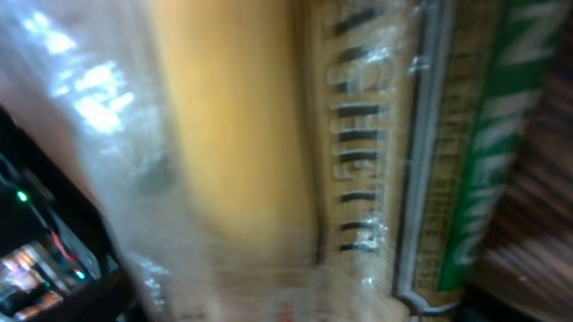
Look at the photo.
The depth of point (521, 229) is 73 mm.
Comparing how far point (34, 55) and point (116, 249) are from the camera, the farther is point (116, 249).
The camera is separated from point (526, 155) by 65 mm.
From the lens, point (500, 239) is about 77 mm away.
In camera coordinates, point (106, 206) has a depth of 262 mm.
